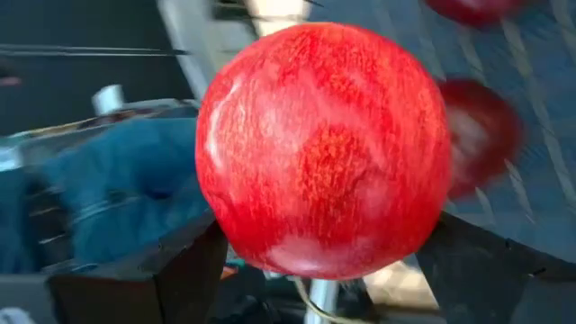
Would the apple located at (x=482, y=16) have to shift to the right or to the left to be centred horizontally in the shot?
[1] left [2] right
1
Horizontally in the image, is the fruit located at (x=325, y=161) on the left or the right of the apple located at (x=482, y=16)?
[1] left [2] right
1
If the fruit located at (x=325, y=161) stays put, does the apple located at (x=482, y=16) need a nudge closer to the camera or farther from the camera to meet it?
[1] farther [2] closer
2
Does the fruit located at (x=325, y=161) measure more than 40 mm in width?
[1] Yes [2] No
1
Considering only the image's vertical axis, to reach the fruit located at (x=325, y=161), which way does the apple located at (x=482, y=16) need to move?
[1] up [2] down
2
